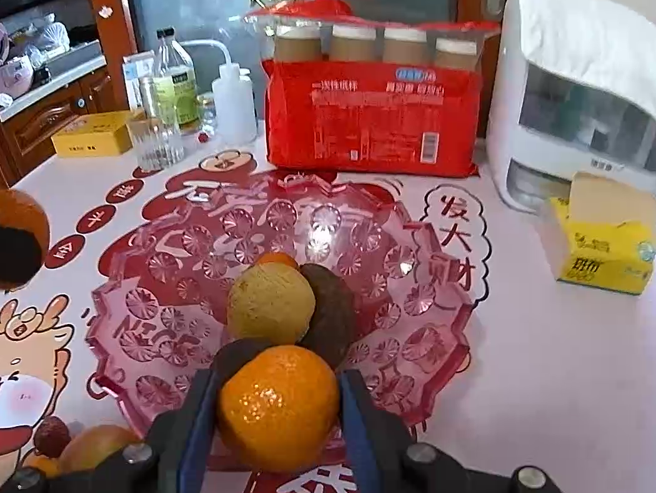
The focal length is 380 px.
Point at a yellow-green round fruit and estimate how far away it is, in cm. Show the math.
Pixel: (270, 302)
Edge pixels: (229, 297), (314, 308)
Size in the image = sqrt((314 - 229)**2 + (308 - 297)**2) = 86 px
Actual size ~ 5.9 cm
Distance from the camera = focal length * actual size / size in the image = 380 * 5.9 / 86 = 26.1 cm
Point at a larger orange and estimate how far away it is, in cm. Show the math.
Pixel: (277, 410)
Edge pixels: (218, 408), (338, 408)
Size in the image = 338 - 218 = 120 px
Actual size ~ 3.5 cm
Distance from the camera = focal length * actual size / size in the image = 380 * 3.5 / 120 = 11.1 cm
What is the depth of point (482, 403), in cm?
25.6
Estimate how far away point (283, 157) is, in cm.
49.8
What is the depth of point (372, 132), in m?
0.448
